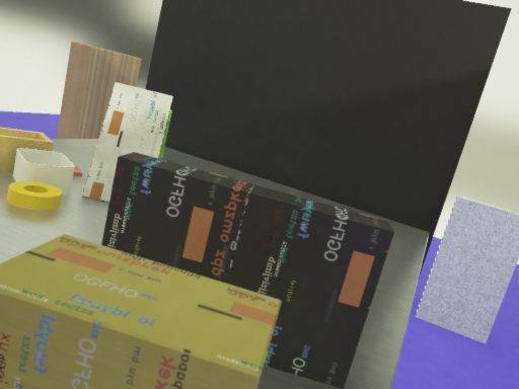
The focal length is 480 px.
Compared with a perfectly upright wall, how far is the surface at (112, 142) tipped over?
35°
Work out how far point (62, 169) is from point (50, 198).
8.1 cm
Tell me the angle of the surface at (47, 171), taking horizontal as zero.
90°
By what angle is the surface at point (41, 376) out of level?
90°
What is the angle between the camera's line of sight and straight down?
78°
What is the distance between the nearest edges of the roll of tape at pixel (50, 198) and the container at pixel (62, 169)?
0.6 cm
